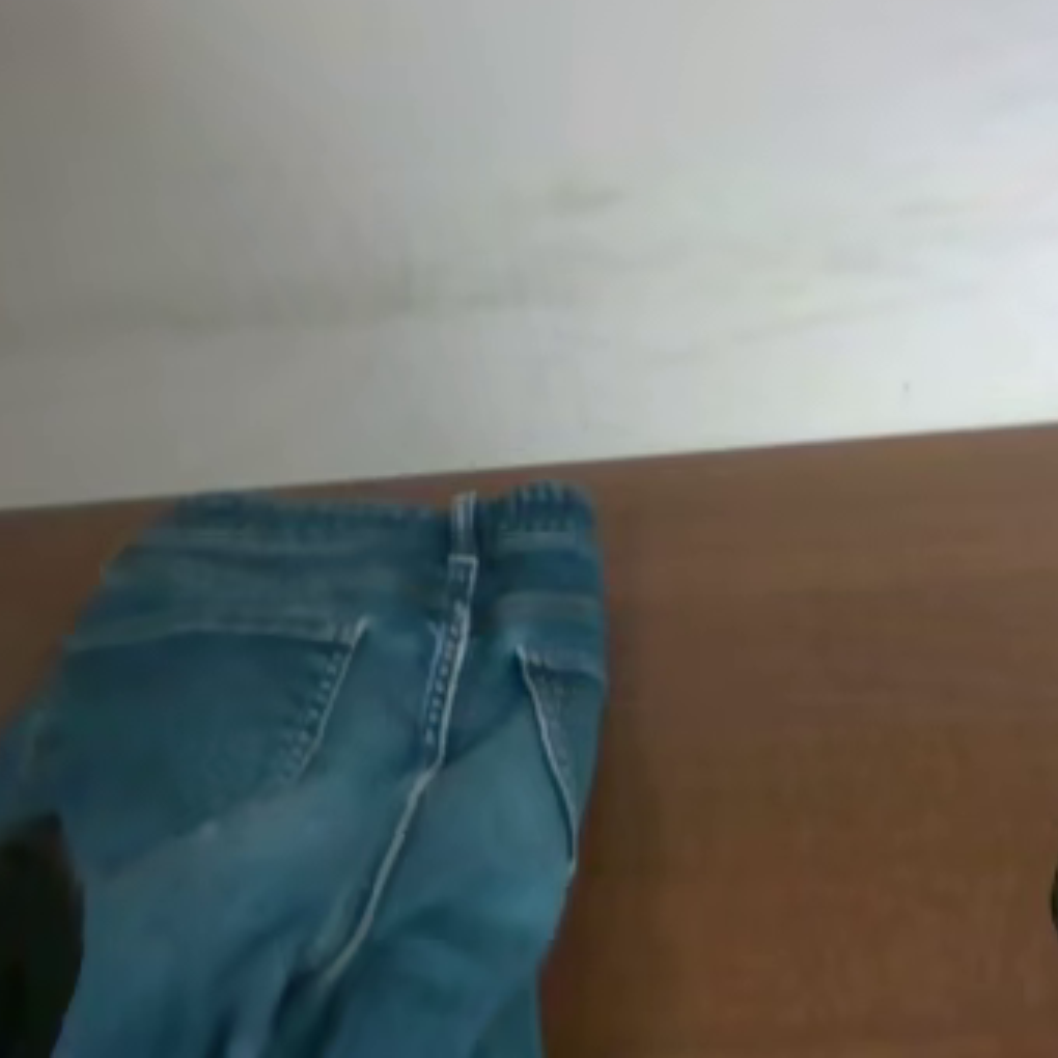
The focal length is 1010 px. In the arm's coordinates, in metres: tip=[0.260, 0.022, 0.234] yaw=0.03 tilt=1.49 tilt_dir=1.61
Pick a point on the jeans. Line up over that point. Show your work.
Jeans: pixel (325, 751)
Spot straight below the gripper: below the picture
Gap right in the picture ≈ -0.120 m
Gap up in the picture ≈ 0.218 m
Picture right, in the arm's axes = (cos(yaw), sin(yaw)) = (cos(0.03), sin(0.03)) = (1.000, 0.030)
Picture up, in the arm's axes = (-sin(yaw), cos(yaw)) = (-0.030, 1.000)
Move = gap right × picture right + gap up × picture up = -0.120 × (1.000, 0.030) + 0.218 × (-0.030, 1.000) = (-0.127, 0.214) m
Goal = tip + move = (0.260, 0.022) + (-0.127, 0.214) = (0.133, 0.236) m
Length of the move = √((-0.127)² + 0.214²) = 0.249 m
Lined up already (within 0.02 m)? 0.249 ≥ 0.02, so no
